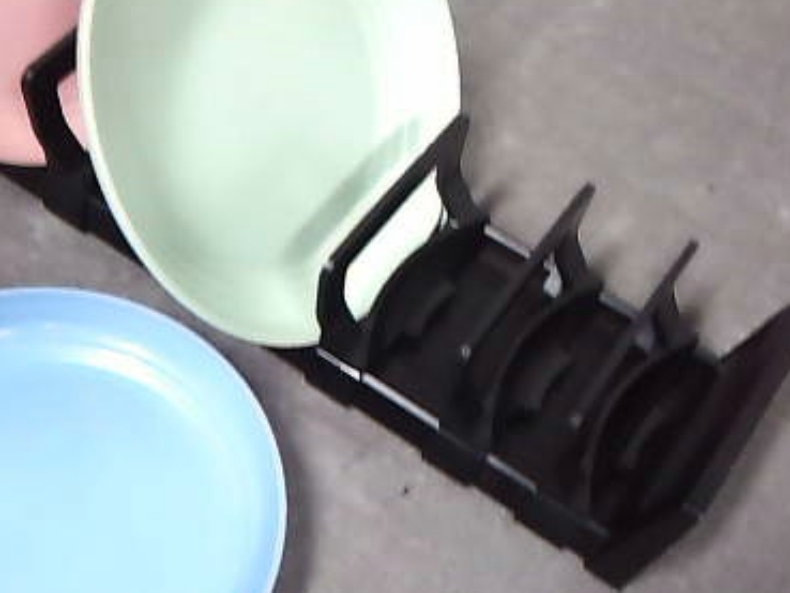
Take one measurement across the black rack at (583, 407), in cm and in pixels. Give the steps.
Actual size ~ 16.3 cm
Opposite edges: (358, 227), (740, 452)
Apparent size = sqrt((740 - 358)**2 + (452 - 227)**2) = 443 px
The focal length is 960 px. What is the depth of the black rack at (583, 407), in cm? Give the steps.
Depth = focal length * actual size / apparent size = 960 * 16.3 / 443 = 35.3 cm
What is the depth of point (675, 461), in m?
0.37
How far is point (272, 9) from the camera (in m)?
0.41
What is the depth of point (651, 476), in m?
0.38
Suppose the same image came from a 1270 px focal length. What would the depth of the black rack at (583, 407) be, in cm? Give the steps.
Depth = focal length * actual size / apparent size = 1270 * 16.3 / 443 = 46.7 cm
